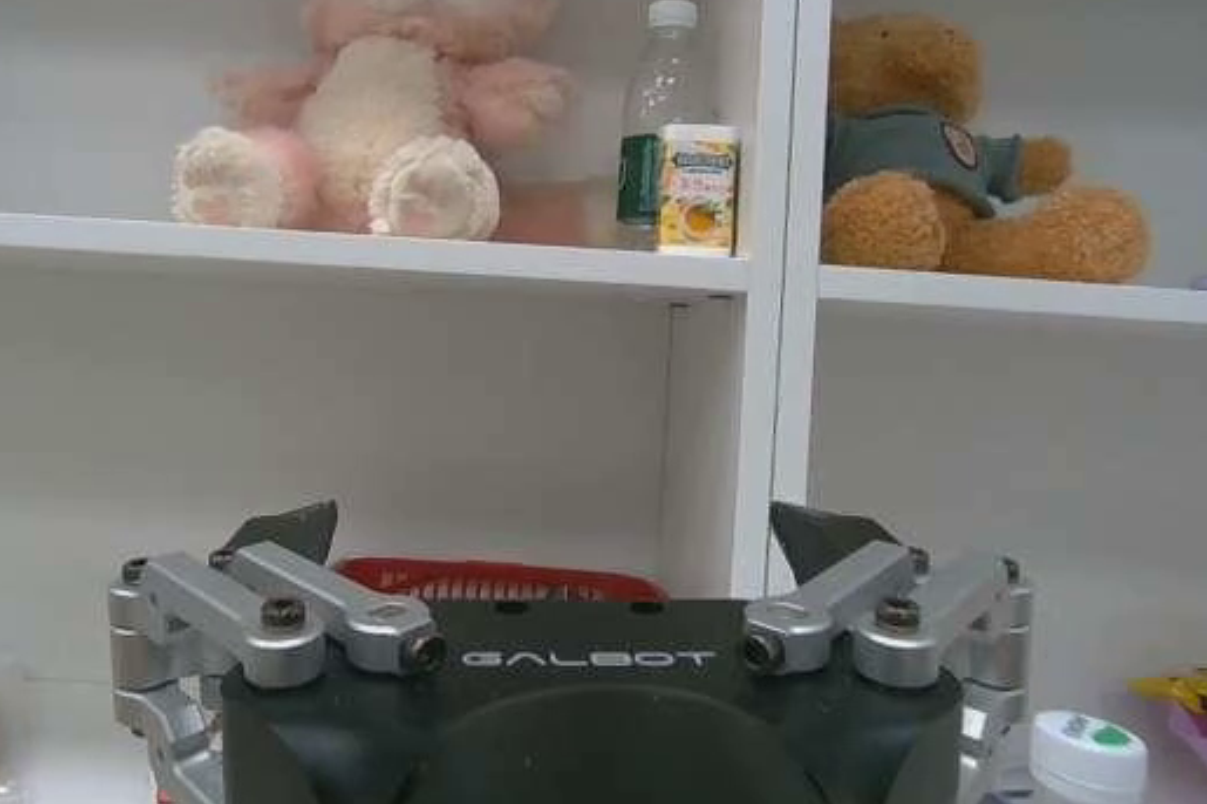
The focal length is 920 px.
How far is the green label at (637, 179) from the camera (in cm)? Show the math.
Physical size ≈ 5.6 cm
Endpoints: (637, 137), (637, 223)
Size in the image = 223 − 137 = 86 px
Distance from the camera = focal length × physical size / size in the image = 920 × 5.6 / 86 = 59.9 cm
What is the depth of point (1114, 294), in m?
0.493
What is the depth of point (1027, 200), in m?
0.696
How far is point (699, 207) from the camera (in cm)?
52.6
